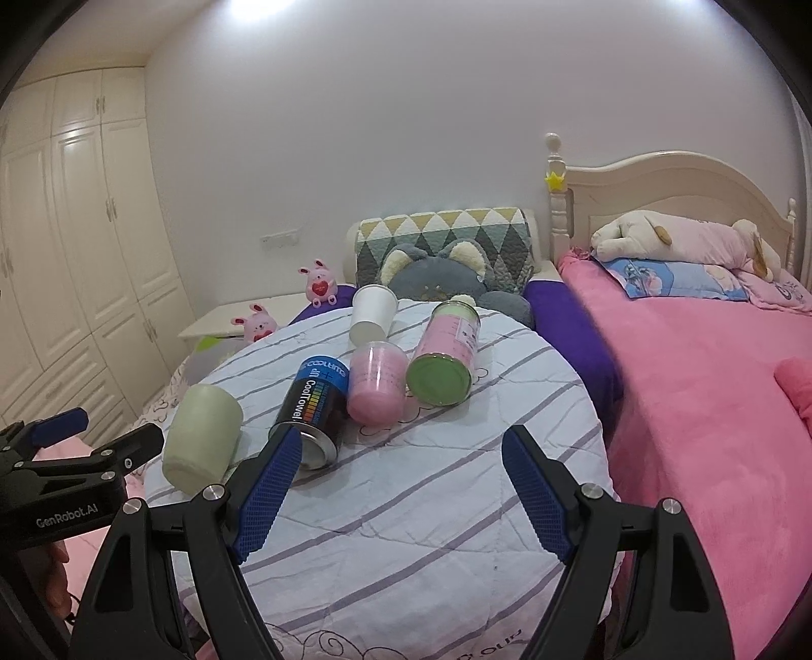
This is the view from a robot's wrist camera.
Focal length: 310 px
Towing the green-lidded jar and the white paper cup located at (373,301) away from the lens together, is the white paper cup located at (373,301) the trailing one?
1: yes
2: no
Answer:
2
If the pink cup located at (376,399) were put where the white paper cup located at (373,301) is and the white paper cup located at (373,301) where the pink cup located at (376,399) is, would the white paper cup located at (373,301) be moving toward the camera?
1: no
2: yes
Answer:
2
